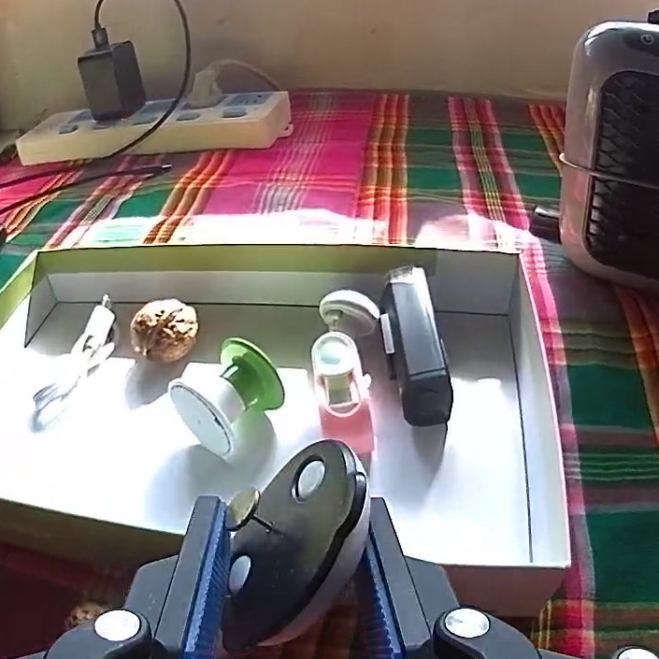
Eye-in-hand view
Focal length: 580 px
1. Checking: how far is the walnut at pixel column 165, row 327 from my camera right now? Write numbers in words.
twenty-four centimetres
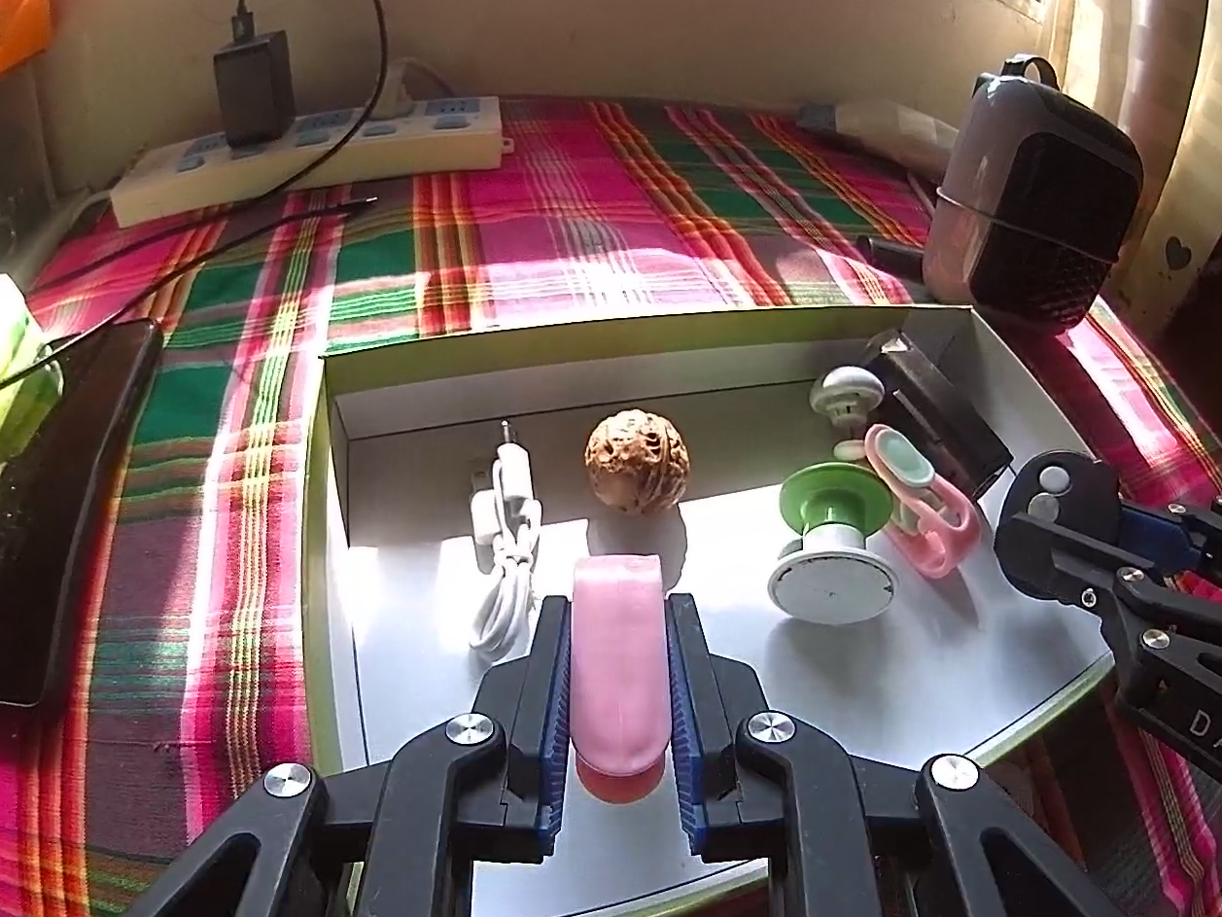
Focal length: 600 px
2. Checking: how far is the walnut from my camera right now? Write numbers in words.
fifteen centimetres
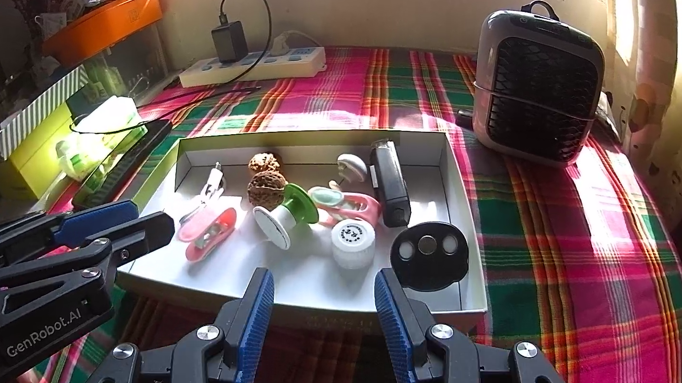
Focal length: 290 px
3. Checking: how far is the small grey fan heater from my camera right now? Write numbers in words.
seventeen centimetres
